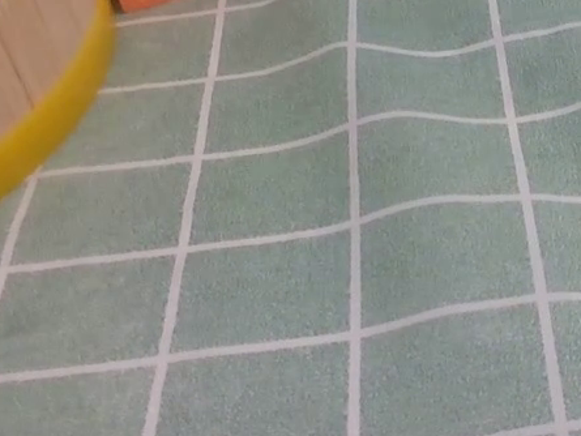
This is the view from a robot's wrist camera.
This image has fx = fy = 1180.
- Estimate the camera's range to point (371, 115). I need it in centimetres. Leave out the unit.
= 36.5
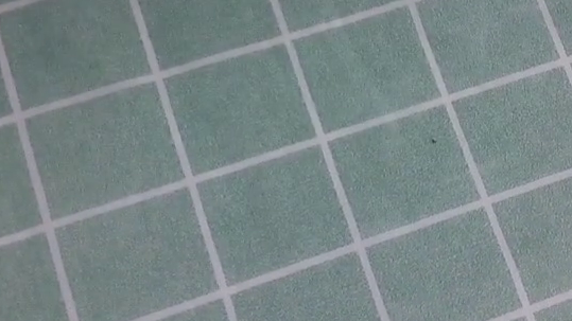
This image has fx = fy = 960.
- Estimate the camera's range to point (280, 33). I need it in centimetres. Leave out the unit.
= 34.5
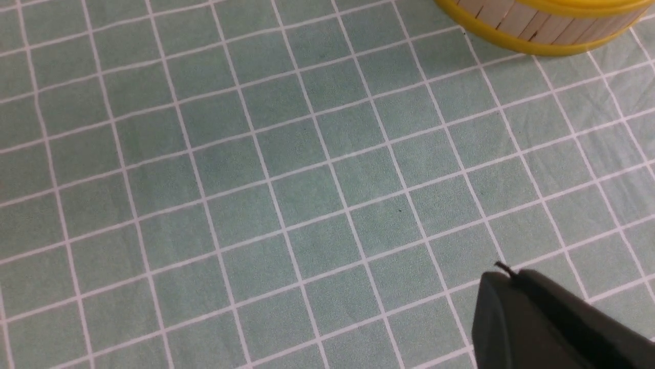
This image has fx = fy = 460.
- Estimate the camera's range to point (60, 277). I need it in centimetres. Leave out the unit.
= 31.1
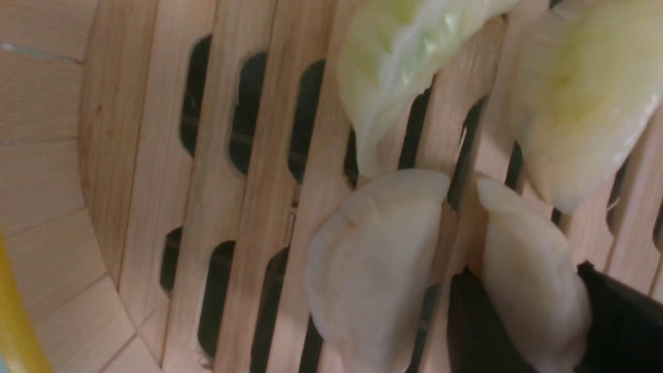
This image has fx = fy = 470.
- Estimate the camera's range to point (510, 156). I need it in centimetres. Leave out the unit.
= 13.4
